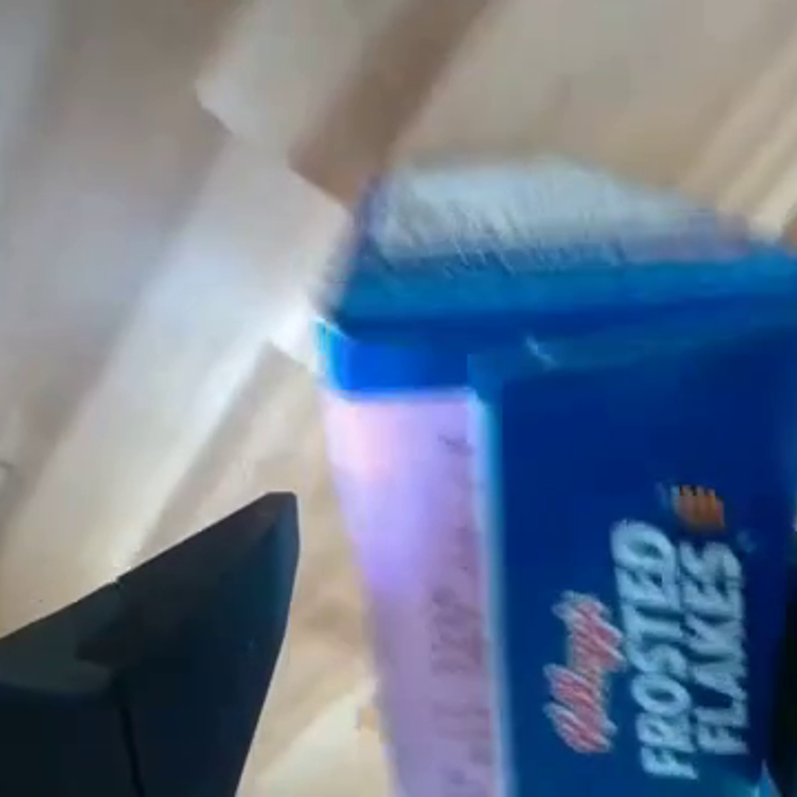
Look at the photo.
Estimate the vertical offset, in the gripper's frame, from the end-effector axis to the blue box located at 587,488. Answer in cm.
Looks like 2.8 cm up.
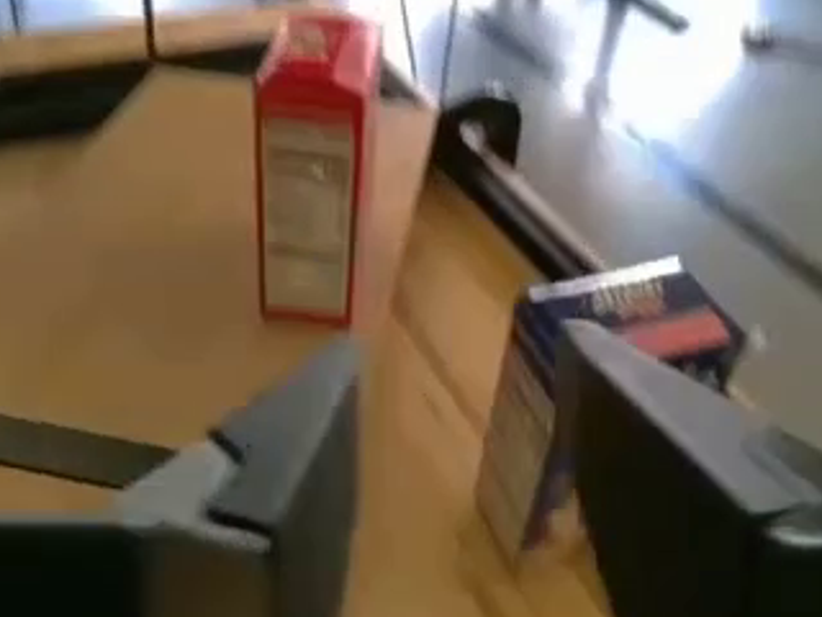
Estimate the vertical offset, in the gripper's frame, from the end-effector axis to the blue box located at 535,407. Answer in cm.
Looks like 11.2 cm down.
